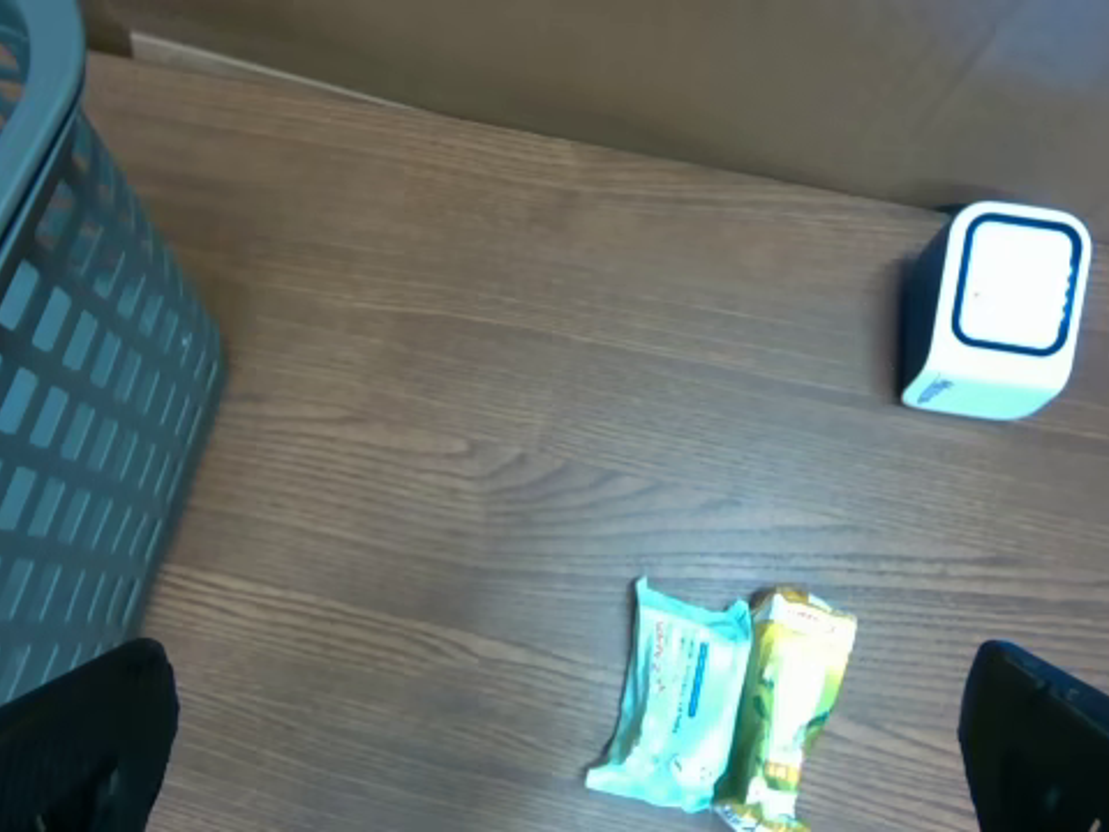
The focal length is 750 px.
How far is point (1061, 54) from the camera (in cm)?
43.3
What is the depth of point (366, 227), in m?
0.565
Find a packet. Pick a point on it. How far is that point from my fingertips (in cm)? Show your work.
Where the fingertips would meet: at (549, 685), depth ≈ 9.5 cm
Packet: at (661, 770), depth ≈ 42.9 cm
Ahead = object depth − fingertip depth = 42.9 − 9.5 = 33.4 cm
Right of the fingertips ≈ 6.1 cm
Down from the fingertips ≈ 16.8 cm
Distance = √(ahead² + right² + down²) = √(33.4² + 6.1² + 16.8²) = 37.9 cm
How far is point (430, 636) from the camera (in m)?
0.477
